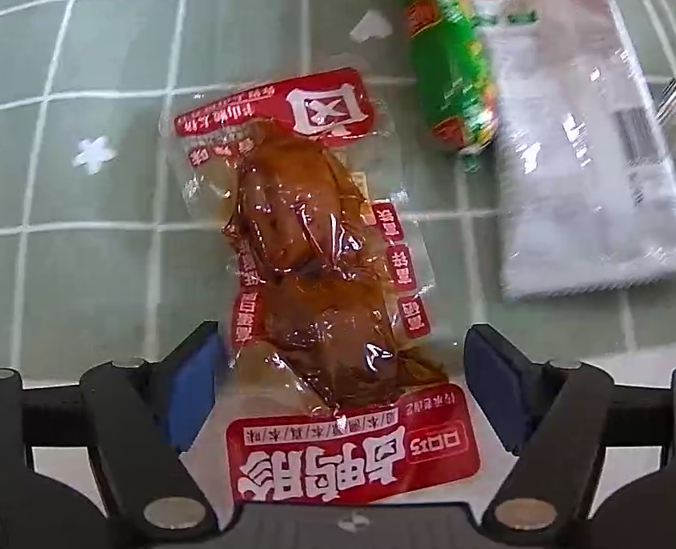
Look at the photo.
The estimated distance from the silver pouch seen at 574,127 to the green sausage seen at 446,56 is 5 centimeters.
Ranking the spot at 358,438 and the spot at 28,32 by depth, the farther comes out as the spot at 28,32.
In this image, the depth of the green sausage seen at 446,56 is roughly 17 centimeters.
